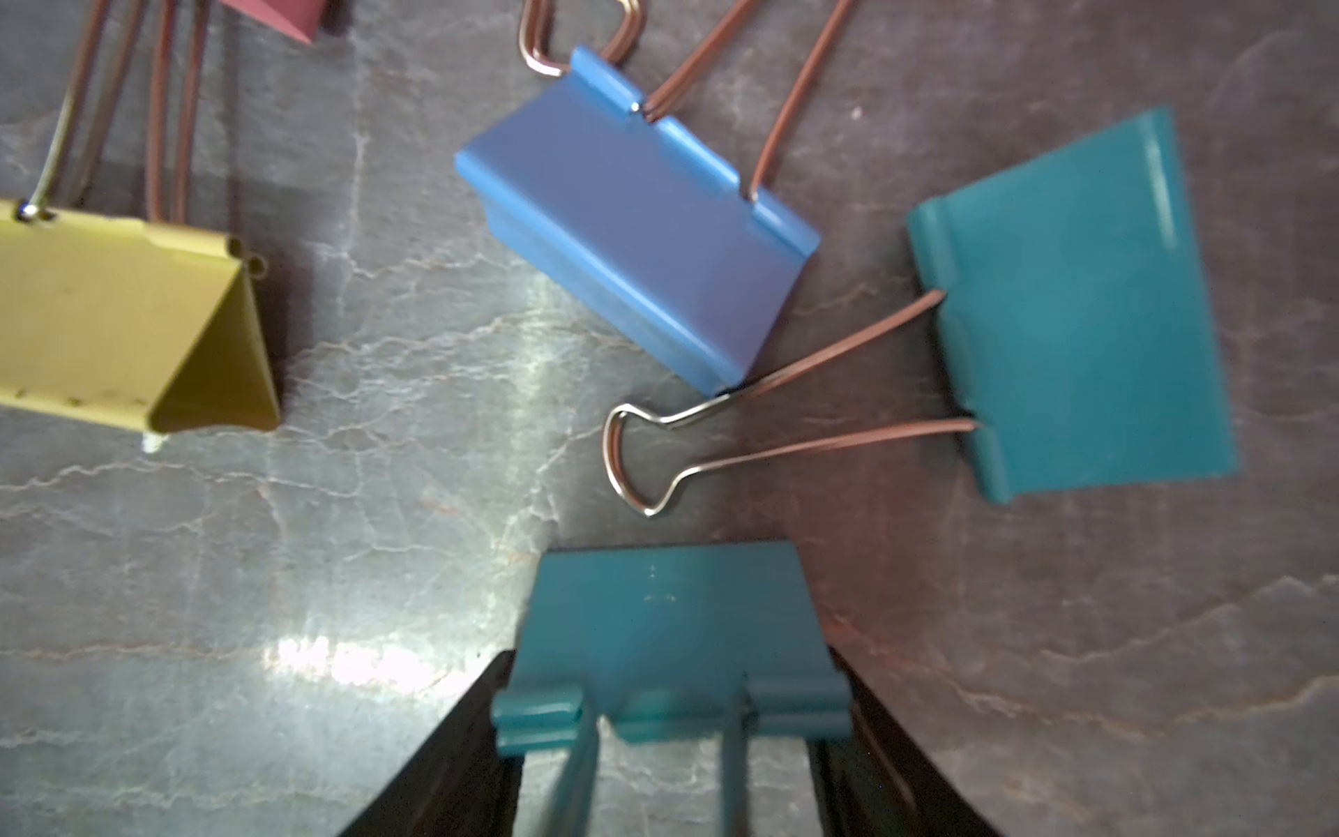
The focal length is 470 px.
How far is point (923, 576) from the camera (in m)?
0.096
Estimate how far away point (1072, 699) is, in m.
0.098
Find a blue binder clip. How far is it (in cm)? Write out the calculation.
Pixel: (616, 201)
Edges: (461, 151), (775, 196)
Size in pixels = √((775 − 461)² + (196 − 151)²) = 317 px
True size ≈ 5.0 cm
Depth = focal length × true size / size in pixels = 470 × 5.0 / 317 = 7.4 cm
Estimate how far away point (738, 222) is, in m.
0.079
